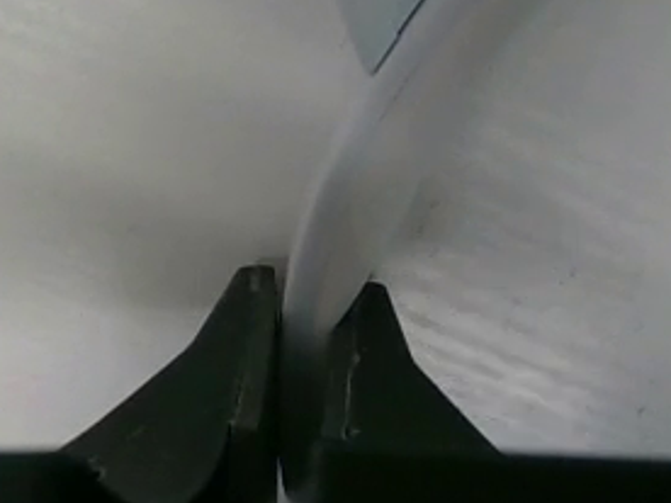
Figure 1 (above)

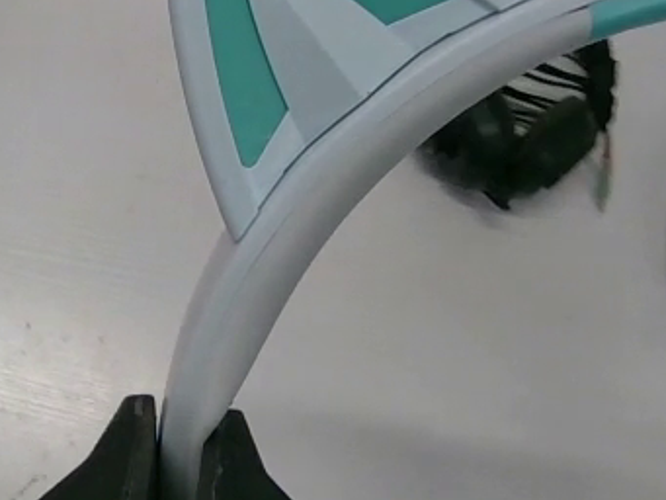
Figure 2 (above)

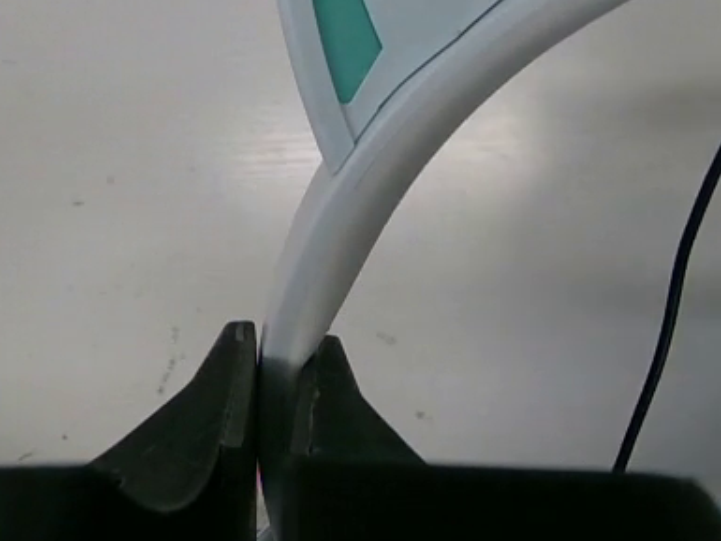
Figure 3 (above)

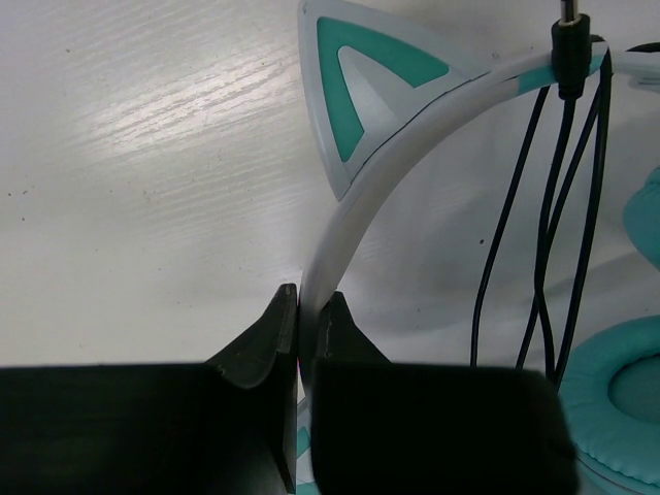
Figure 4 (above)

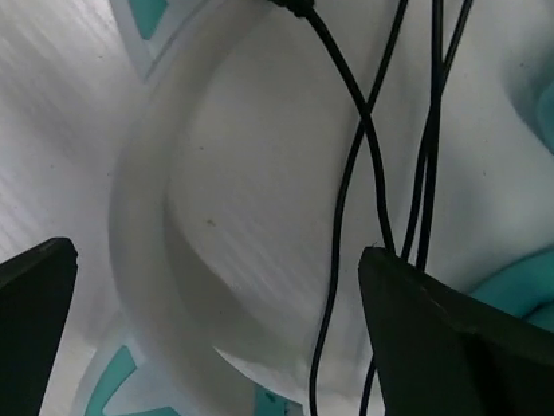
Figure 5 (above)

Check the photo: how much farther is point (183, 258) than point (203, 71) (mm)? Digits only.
37
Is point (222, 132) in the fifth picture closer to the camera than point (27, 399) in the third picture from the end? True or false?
true
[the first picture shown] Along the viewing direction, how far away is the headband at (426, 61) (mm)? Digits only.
112
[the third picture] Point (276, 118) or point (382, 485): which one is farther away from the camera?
point (276, 118)
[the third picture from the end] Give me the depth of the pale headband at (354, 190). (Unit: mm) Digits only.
113
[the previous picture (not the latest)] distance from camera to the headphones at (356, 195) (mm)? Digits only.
112
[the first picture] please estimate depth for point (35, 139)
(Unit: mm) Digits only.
140
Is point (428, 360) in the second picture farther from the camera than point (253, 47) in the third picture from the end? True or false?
true
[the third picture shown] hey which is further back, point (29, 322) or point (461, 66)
point (29, 322)
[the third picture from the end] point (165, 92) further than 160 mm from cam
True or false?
true
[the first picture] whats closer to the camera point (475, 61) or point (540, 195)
point (475, 61)
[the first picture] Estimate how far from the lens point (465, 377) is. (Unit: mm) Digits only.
162
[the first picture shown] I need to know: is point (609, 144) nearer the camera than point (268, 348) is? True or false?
false
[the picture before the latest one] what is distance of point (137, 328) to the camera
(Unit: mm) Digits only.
246
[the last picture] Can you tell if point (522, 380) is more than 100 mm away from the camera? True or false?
false
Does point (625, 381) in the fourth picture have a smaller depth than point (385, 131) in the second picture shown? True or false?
false
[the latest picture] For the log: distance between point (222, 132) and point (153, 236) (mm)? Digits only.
40
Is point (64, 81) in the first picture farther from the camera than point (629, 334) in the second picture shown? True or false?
false
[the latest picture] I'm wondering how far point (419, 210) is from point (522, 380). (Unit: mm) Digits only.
127
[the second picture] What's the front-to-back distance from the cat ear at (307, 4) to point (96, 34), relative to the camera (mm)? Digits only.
470
